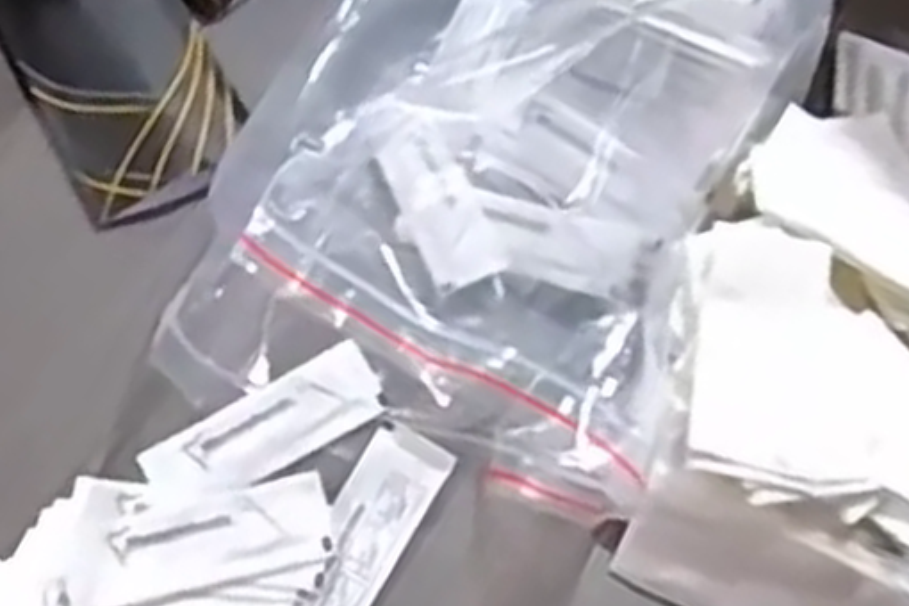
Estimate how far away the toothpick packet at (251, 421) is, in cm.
50.0
